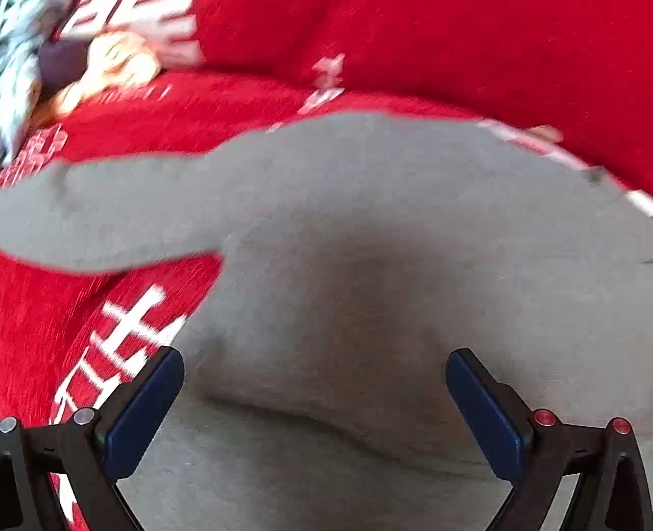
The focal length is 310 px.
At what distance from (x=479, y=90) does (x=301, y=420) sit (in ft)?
1.050

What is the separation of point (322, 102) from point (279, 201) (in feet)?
0.651

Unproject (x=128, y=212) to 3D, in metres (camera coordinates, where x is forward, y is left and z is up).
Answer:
(0.210, 0.154, 0.041)

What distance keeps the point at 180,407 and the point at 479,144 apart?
0.281 meters

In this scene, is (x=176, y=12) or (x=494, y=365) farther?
(x=176, y=12)

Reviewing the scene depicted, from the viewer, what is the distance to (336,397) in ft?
0.416

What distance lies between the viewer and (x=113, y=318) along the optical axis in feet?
0.591

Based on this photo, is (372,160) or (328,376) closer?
(328,376)

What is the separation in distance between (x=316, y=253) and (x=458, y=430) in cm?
11.3

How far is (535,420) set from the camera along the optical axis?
0.065 m

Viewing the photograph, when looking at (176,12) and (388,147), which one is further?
(176,12)

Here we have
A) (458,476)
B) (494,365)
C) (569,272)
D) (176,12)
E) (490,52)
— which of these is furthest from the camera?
(176,12)

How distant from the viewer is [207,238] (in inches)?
6.77

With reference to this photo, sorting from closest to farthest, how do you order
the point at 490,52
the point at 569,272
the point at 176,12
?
the point at 569,272 → the point at 490,52 → the point at 176,12

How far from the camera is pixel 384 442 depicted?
0.115 m

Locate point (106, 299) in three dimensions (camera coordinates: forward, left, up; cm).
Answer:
(19.2, 16.2, -2.6)

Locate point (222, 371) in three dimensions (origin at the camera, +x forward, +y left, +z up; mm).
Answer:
(136, 48, -50)

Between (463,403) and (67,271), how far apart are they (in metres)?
0.263

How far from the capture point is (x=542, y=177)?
8.31 inches

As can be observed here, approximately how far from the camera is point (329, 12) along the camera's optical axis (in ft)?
0.831

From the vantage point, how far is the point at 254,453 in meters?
0.119

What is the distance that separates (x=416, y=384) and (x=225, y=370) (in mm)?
87

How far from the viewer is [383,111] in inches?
10.27
